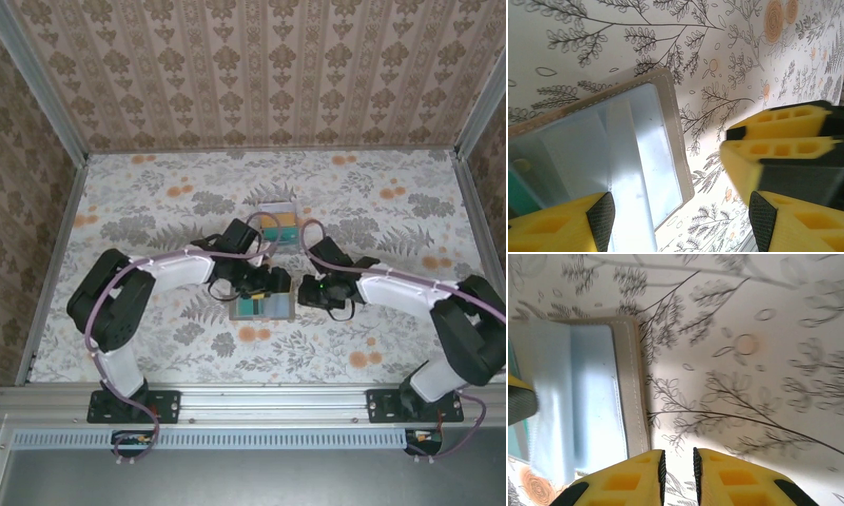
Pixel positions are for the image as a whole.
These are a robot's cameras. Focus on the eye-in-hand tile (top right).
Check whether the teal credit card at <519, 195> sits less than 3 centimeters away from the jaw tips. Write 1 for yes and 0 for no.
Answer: 0
